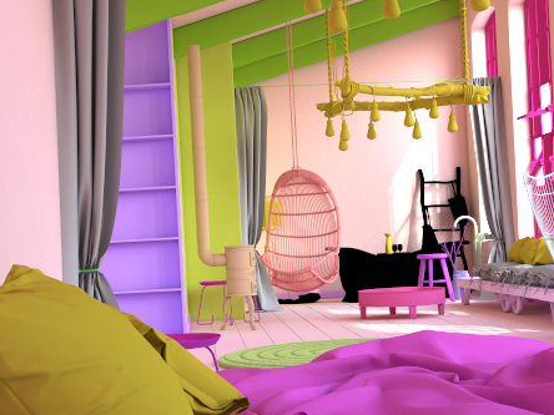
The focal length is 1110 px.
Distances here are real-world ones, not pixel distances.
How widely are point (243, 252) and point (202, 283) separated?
1039 mm

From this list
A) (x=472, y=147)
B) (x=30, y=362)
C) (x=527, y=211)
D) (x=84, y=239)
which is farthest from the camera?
(x=472, y=147)

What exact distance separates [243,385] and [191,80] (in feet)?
25.3

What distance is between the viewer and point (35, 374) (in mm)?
2285

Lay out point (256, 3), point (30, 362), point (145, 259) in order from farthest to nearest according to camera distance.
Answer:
1. point (256, 3)
2. point (145, 259)
3. point (30, 362)

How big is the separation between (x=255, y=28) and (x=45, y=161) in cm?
671

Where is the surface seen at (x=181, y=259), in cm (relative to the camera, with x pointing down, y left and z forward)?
(48, 87, 1008)

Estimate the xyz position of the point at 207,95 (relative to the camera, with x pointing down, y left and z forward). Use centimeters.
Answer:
(-124, 77, 1234)

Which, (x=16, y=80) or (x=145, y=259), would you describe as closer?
(x=16, y=80)

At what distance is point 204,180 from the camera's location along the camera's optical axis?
35.7ft

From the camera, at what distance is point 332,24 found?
5.92 m

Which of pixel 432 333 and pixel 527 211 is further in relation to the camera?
pixel 527 211

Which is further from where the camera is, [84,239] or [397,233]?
[397,233]

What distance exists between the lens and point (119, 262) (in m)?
10.3

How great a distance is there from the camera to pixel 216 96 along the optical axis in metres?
12.3

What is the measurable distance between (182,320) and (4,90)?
6.50 m

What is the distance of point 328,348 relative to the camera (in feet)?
26.6

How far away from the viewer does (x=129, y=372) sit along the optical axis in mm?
2468

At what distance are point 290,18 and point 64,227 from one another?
21.4 ft

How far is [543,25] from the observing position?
13034 millimetres

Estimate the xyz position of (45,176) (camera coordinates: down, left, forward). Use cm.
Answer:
(-14, 104, 493)

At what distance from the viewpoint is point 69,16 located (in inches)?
217

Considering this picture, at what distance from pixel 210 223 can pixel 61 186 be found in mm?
6894
